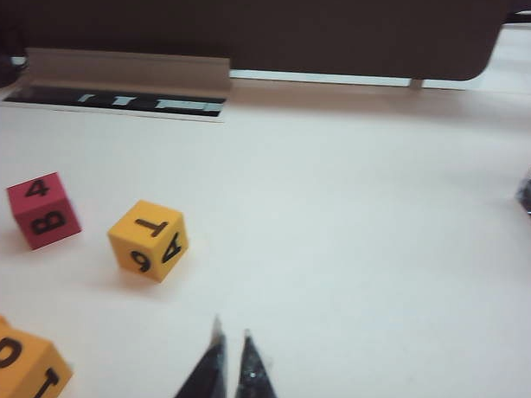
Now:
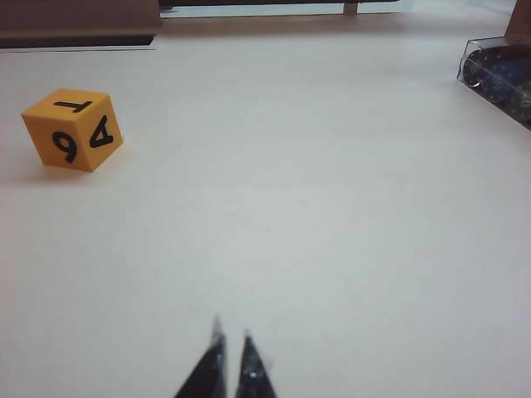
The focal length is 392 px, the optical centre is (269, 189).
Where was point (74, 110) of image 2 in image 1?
[152, 233]
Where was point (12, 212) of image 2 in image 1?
[93, 323]
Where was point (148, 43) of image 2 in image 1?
[216, 114]
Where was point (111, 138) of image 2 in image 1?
[179, 248]
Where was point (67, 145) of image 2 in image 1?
[142, 261]
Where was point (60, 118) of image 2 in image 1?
[140, 243]
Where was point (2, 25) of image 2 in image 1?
[84, 76]
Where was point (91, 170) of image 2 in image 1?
[160, 280]
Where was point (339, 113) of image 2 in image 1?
[390, 233]
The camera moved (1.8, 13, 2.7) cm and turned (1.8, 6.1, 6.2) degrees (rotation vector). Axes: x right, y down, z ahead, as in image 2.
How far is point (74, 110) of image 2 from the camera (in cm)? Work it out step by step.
Same point in image 1: (152, 233)
Lens distortion: small
With the camera's turn undone = (152, 233) rotated by (-1.8, -6.1, -6.2) degrees = (111, 263)
Parallax in y = 263 − 110 = 153 px
Pixels from centre = 263 − 189 = 74 px
Depth = (focal length × move down − pixels from centre × move ahead) ÷ parallax = (392 × 13 − 74 × 2.7) ÷ 153 = (5096 − 199.8) ÷ 153 = 4896.2 ÷ 153 = 32.0 cm
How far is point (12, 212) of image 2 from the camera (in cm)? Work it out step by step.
Same point in image 1: (93, 323)
Lens distortion: small
With the camera's turn undone = (93, 323) rotated by (-1.8, -6.1, -6.2) degrees = (55, 367)
Parallax in y = 367 − 212 = 155 px
Pixels from centre = 367 − 189 = 178 px
Depth = (focal length × move down − pixels from centre × move ahead) ÷ parallax = (392 × 13 − 178 × 2.7) ÷ 155 = (5096 − 480.6) ÷ 155 = 4615.4 ÷ 155 = 29.8 cm
